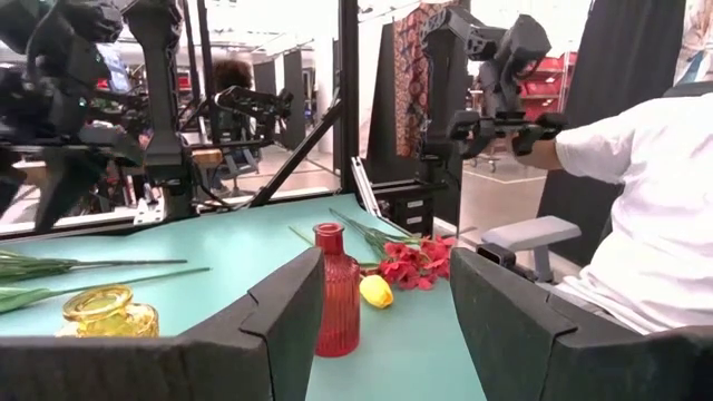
Aim at the yellow tulip at <374, 289> image vertical direction: down
the yellow tulip at <374, 289> z-depth (centimeters): 44
